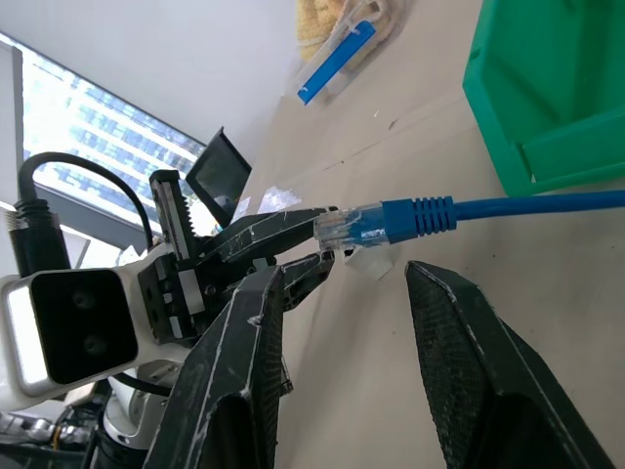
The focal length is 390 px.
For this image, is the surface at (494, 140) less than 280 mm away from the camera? yes
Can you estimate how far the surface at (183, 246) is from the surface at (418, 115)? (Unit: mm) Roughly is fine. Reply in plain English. The surface at (418, 115) and the surface at (183, 246) sit about 255 mm from each other.
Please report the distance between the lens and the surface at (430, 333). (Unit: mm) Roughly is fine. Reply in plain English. The range from the camera to the surface at (430, 333) is 83 mm.
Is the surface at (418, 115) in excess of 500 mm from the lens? no
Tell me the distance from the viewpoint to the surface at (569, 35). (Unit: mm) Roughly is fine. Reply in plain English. Judging by eye, the surface at (569, 35) is 210 mm from the camera.
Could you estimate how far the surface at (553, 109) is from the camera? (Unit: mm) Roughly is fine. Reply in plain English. In camera coordinates, the surface at (553, 109) has a depth of 195 mm.
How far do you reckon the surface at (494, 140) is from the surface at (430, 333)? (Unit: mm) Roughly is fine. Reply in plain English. Measured in 3D, the distance from the surface at (494, 140) to the surface at (430, 333) is 134 mm.
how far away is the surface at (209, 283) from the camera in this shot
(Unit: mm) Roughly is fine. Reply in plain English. The surface at (209, 283) lies at roughly 188 mm from the camera.
